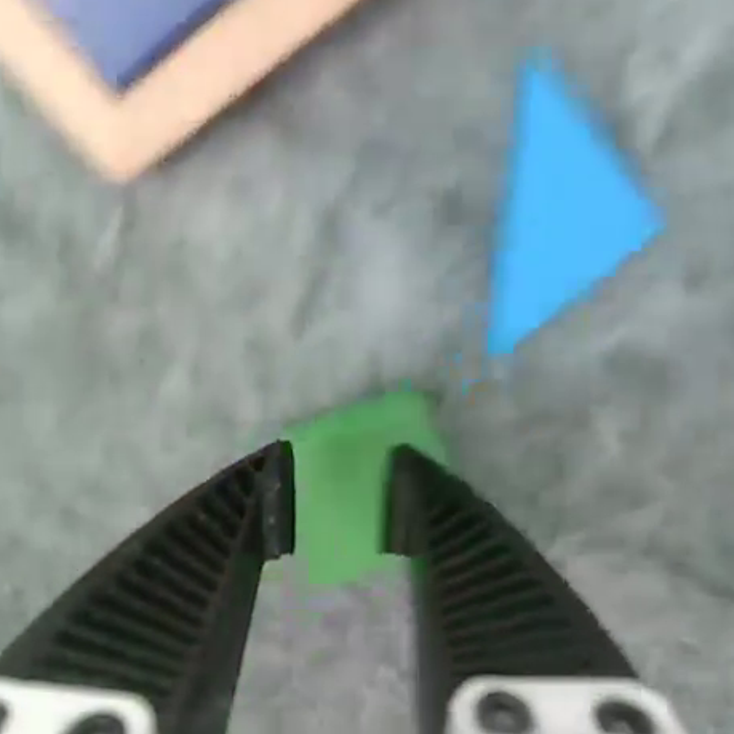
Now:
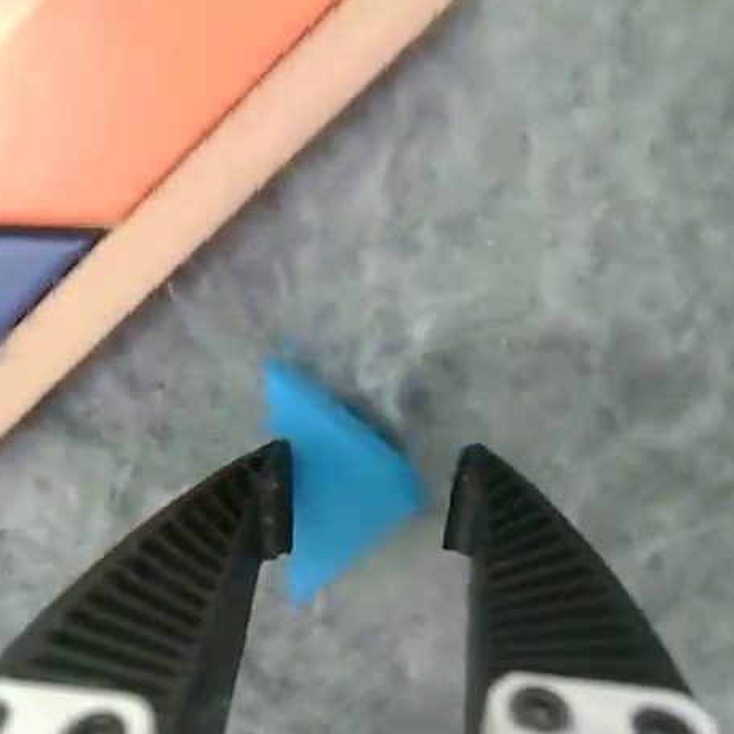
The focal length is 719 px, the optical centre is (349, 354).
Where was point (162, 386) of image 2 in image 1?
[400, 84]
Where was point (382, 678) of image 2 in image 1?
[542, 468]
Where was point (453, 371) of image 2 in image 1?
[719, 110]
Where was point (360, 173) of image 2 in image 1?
out of view
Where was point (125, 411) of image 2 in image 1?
[354, 110]
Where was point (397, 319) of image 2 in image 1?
[678, 34]
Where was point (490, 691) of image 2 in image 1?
on the gripper
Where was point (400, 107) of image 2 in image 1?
out of view
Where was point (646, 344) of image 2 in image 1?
out of view
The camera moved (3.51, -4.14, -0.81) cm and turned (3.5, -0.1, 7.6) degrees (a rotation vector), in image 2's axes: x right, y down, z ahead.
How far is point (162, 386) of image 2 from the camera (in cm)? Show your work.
Same point in image 1: (400, 84)
Lens distortion: small
With the camera's turn undone = (400, 84) rotated by (-3.5, 0.1, -7.6) degrees = (368, 129)
Shift in y = 129 − 386 = -257 px
Pixels from centre = 129 − 354 = -225 px
Depth = (focal length × move down − pixels from centre × move ahead) / shift = (719 × (-4.14) − (-225) × (-0.81)) / (-257) = (-2976.66 − 182.25) / (-257) = -3158.91 / (-257) = 12.3 cm
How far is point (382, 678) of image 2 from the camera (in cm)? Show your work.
Same point in image 1: (542, 468)
Lens distortion: small
With the camera's turn undone = (542, 468) rotated by (-3.5, 0.1, -7.6) degrees = (562, 486)
Shift in y = 486 − 678 = -192 px
Pixels from centre = 486 − 354 = 132 px
Depth = (focal length × move down − pixels from centre × move ahead) / shift = (719 × (-4.14) − 132 × (-0.81)) / (-192) = (-2976.66 − (-106.92)) / (-192) = -2869.74 / (-192) = 14.9 cm
